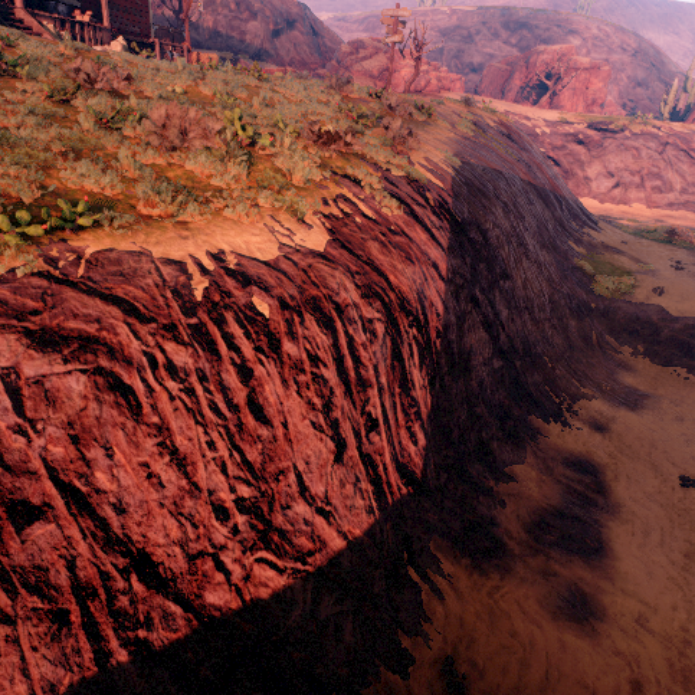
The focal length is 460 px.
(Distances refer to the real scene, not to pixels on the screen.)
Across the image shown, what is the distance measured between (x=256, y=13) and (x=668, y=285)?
34328 mm

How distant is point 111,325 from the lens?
475 centimetres

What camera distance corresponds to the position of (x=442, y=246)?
962 centimetres

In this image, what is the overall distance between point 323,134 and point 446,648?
9.13m

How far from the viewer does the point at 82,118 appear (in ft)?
24.7

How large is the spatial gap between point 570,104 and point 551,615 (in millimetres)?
44902

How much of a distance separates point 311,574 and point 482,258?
8140 mm

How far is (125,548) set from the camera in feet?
14.8

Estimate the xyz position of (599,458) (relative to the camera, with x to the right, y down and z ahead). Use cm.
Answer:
(551, 243, 1033)

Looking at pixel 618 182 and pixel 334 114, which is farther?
pixel 618 182

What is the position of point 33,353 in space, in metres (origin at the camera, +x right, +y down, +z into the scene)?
(-3.05, 0.05, 4.36)

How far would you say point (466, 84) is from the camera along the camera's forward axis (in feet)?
191

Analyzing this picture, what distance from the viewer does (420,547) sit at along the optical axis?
7.17 metres

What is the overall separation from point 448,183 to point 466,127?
7452mm

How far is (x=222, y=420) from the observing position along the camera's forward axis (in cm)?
523

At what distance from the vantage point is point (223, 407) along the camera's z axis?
5255 millimetres

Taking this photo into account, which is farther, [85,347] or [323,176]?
[323,176]

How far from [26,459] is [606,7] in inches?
3901

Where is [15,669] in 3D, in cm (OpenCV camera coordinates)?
(-288, 278, 388)

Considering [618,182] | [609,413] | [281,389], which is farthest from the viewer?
[618,182]

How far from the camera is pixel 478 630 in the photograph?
21.4 feet

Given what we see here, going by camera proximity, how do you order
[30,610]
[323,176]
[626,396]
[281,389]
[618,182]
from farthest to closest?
[618,182]
[626,396]
[323,176]
[281,389]
[30,610]

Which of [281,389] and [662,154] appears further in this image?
[662,154]
